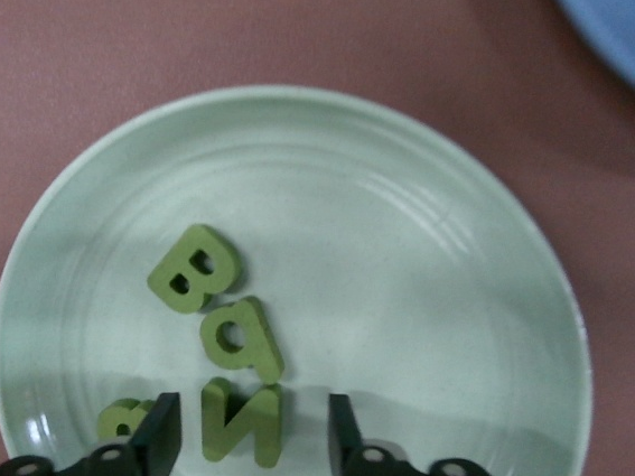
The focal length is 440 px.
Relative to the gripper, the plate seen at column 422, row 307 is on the right.
